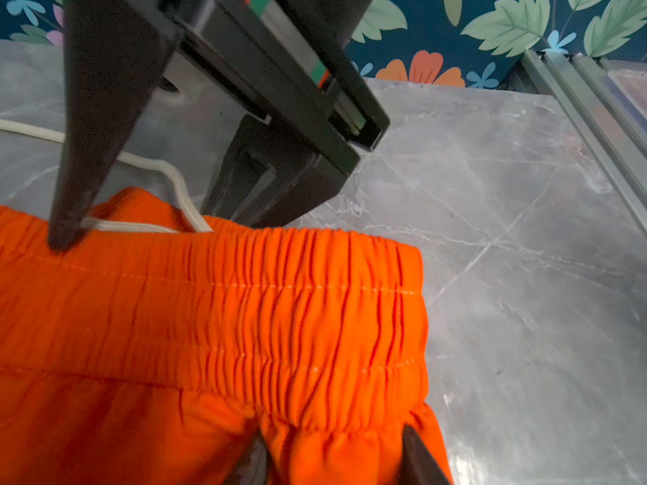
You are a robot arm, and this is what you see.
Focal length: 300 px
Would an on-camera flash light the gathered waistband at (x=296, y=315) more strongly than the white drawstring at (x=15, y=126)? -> yes
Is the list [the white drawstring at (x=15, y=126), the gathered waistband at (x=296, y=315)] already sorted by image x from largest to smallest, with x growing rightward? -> no
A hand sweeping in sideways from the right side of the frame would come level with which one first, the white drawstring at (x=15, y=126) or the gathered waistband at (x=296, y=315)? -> the gathered waistband
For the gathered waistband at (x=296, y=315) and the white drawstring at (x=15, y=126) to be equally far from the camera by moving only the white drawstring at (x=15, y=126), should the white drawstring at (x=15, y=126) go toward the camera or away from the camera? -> toward the camera
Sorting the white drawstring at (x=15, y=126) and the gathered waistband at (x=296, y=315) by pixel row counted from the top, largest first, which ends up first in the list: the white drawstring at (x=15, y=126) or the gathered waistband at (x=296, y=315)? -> the gathered waistband
